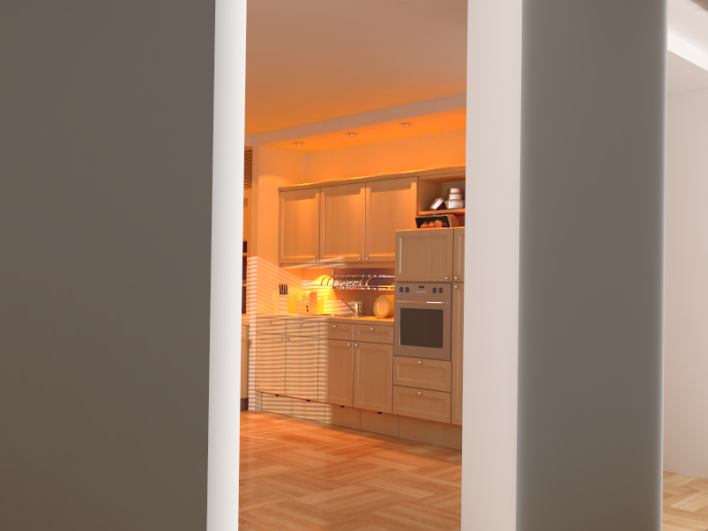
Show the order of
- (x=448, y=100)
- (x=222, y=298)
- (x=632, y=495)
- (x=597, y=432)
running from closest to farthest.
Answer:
(x=222, y=298) < (x=597, y=432) < (x=632, y=495) < (x=448, y=100)

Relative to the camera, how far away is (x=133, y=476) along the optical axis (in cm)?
228

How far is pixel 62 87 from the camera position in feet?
8.80

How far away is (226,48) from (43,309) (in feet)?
4.07

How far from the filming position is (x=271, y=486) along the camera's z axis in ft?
15.7

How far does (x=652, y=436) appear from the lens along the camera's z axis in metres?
3.68

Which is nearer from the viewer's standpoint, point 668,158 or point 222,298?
point 222,298

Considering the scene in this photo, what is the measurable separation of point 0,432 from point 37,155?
107cm

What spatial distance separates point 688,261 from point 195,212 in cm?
416

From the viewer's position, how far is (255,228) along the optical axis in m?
7.67

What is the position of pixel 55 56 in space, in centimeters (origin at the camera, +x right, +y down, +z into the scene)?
(-103, -72, 272)

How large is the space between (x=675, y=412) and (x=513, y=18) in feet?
11.3

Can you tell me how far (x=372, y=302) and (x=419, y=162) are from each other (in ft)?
4.52

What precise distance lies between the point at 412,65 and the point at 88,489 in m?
3.58

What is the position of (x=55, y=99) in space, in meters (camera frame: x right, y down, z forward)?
(-1.03, -0.58, 2.72)

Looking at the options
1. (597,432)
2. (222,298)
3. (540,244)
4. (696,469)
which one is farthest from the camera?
(696,469)

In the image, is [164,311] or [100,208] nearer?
[164,311]

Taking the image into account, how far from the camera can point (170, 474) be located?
7.02 ft

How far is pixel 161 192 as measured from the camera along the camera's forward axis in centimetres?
221

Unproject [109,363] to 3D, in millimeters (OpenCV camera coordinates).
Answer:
(-749, 300, 2399)

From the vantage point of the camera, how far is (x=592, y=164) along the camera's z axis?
3.28m

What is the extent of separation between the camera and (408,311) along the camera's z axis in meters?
6.24

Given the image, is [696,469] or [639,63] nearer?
[639,63]
